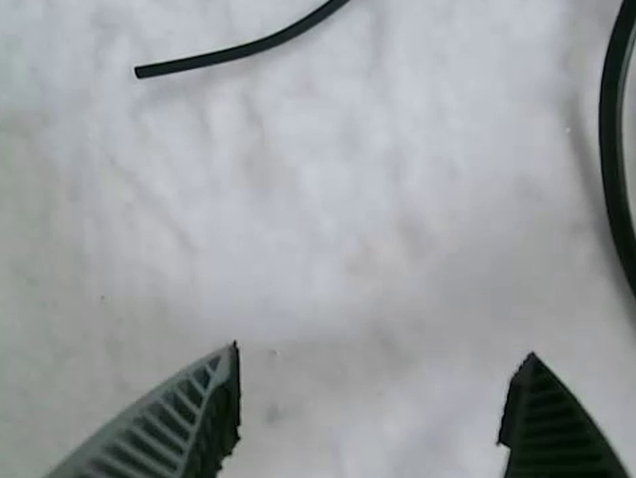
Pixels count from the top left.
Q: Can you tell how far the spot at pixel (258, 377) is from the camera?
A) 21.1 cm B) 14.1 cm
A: B
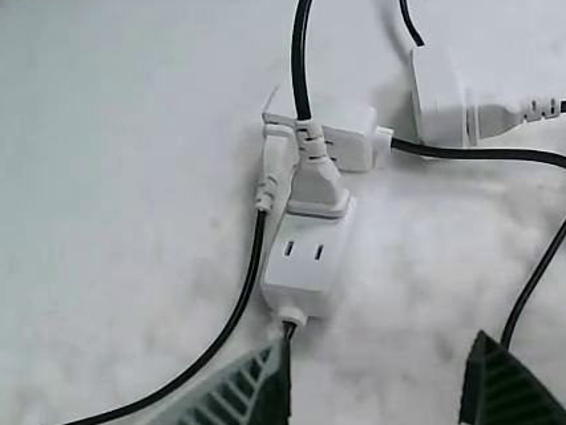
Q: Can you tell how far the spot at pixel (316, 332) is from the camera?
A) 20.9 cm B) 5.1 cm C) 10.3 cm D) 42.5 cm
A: A
